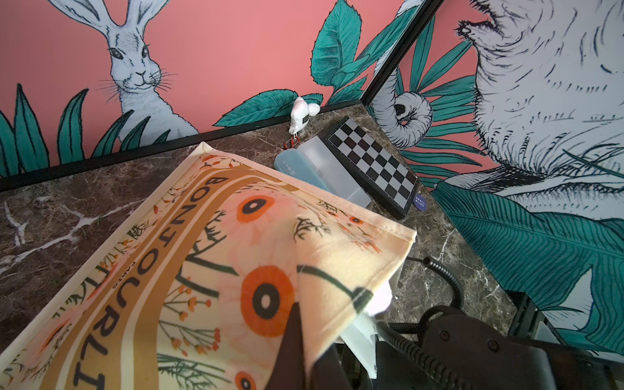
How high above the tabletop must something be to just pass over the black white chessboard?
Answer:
Its top is 1.3 in up.
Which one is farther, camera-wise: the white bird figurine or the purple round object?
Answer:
The purple round object, I'd say.
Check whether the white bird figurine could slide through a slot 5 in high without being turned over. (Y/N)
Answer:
Y
